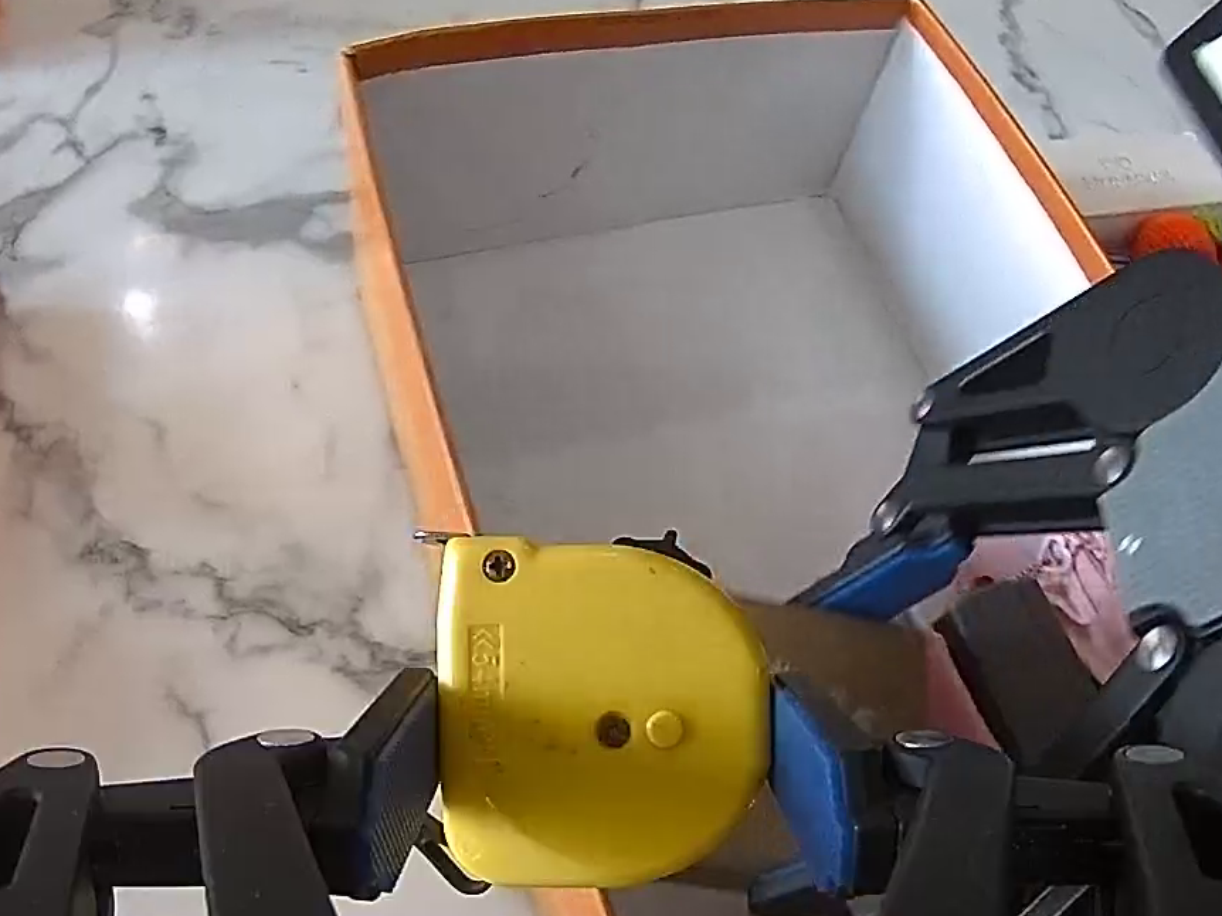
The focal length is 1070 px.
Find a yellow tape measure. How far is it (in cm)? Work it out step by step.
Pixel: (604, 712)
Opposite edges: (603, 545), (603, 885)
Size in pixels = 885 - 545 = 340 px
Actual size ≈ 4.8 cm
Distance = focal length × actual size / size in pixels = 1070 × 4.8 / 340 = 15.1 cm
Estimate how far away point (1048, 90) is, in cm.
53.0
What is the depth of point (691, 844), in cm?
14.0
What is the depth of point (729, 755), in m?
0.143
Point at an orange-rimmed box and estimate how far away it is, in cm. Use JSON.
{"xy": [666, 258], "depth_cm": 42.0}
